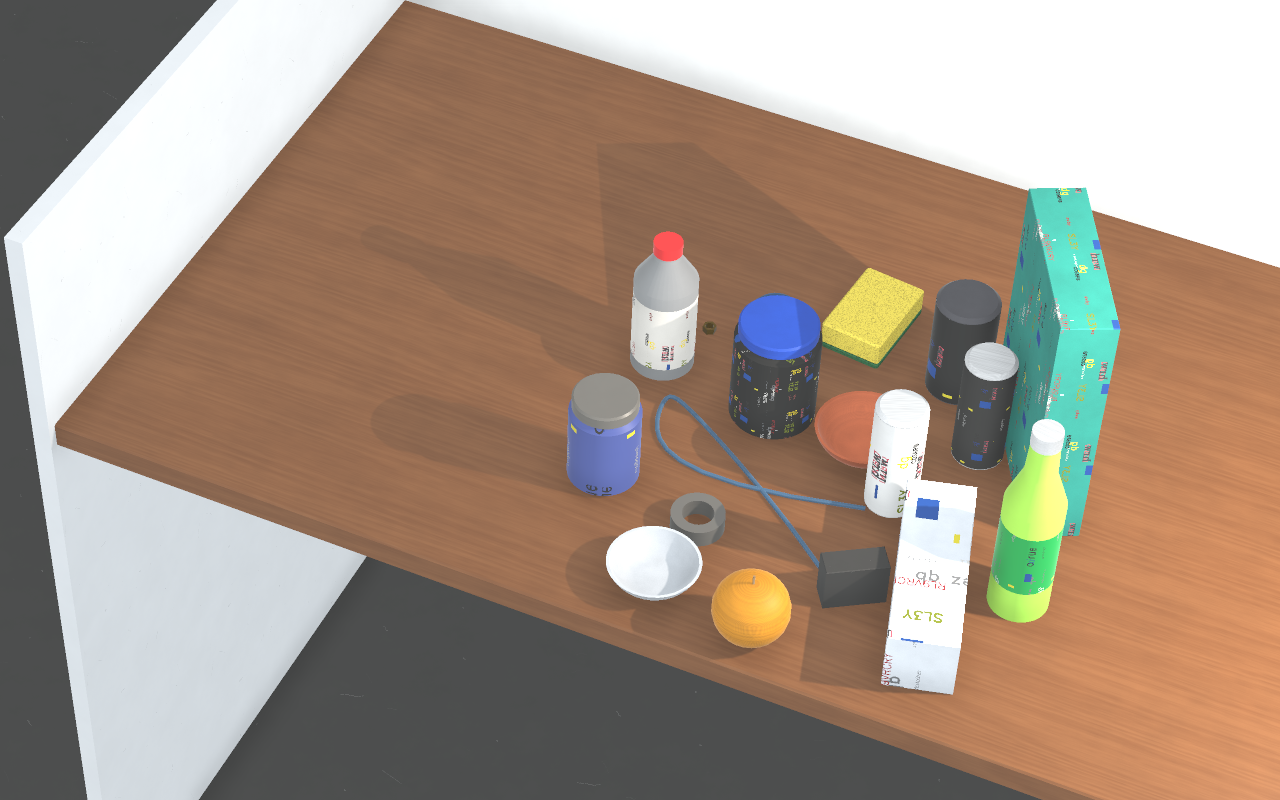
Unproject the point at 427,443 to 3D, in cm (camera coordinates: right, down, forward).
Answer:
(-21.3, 4.4, 307.5)

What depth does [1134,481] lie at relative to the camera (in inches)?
120.97

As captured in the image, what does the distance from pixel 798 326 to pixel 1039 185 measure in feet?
1.620

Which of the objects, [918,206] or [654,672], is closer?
[918,206]

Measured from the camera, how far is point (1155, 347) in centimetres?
321.2

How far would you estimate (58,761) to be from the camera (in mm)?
3808

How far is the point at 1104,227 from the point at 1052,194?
1.346 feet

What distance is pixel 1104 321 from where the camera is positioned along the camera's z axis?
2.824 meters

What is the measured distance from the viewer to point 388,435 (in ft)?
10.110

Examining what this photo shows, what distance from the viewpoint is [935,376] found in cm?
312.4

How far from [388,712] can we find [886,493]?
1090mm

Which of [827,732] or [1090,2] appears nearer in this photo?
[1090,2]

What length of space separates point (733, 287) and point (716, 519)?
0.355 m

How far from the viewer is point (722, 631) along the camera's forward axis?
2.874 meters

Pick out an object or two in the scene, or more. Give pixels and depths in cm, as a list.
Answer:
- bottle [1030,530]: 284.4 cm

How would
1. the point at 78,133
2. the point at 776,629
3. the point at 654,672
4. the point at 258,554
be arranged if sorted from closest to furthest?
1. the point at 776,629
2. the point at 258,554
3. the point at 654,672
4. the point at 78,133

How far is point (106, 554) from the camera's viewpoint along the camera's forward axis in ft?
10.797

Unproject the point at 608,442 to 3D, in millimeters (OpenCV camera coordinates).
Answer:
(-30, 41, 2971)
